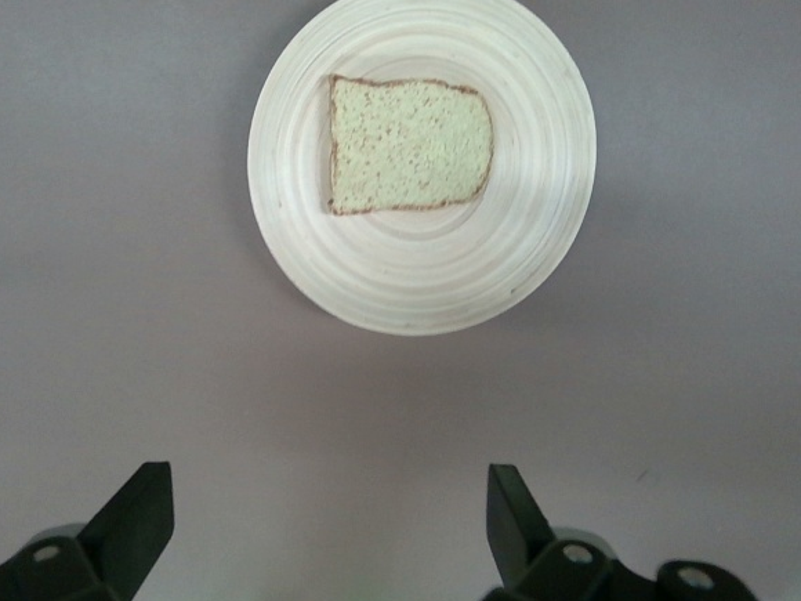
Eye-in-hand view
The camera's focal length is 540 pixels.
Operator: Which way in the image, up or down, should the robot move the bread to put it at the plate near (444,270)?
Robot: down
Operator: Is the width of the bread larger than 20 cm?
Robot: no
